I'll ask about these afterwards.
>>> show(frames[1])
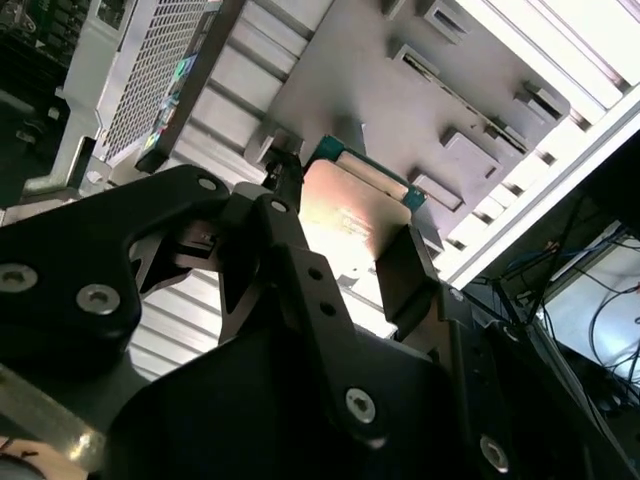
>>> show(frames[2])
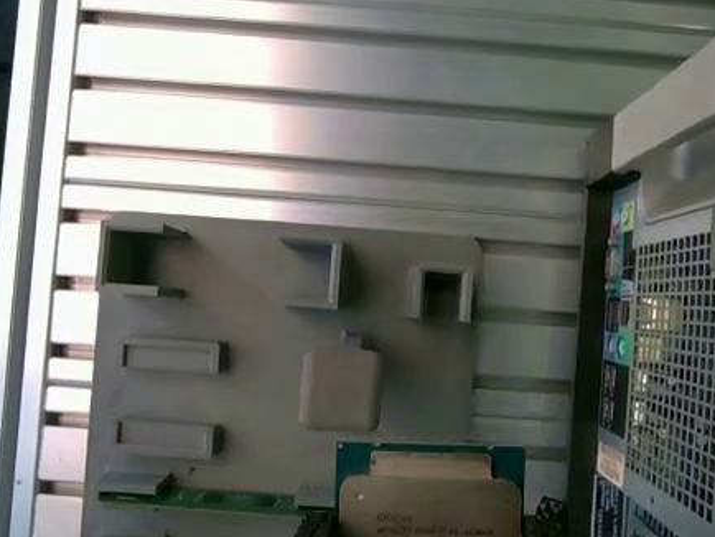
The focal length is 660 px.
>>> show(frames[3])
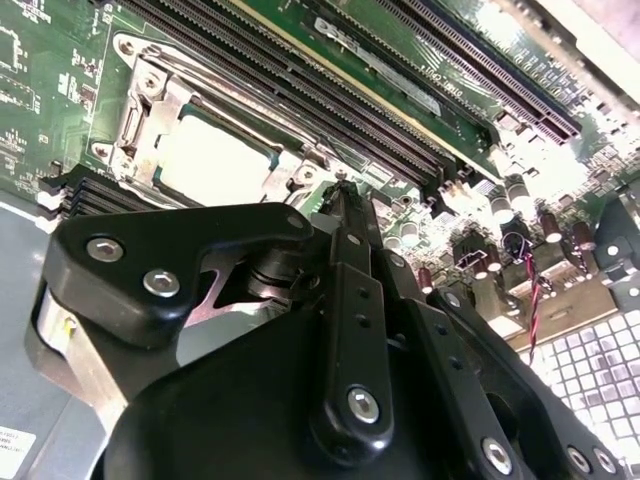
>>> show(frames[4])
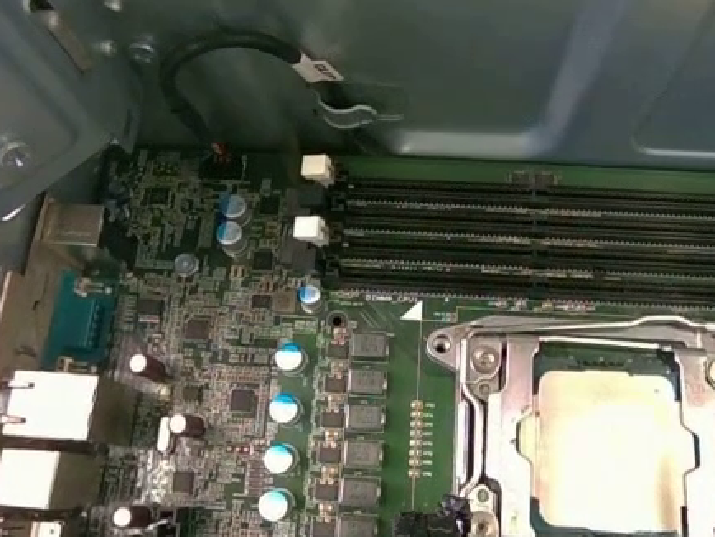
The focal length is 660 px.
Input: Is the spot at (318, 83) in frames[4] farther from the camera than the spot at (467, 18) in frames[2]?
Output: no
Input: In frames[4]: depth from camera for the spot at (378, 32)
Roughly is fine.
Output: approximately 17 cm
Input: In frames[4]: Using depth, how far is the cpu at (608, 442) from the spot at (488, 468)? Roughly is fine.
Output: approximately 3 cm
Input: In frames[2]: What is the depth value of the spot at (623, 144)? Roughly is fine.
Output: approximately 31 cm
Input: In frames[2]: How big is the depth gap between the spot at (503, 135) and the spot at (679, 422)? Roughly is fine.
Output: approximately 12 cm
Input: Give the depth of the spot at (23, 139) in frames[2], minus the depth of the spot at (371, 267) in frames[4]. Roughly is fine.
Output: 19 cm
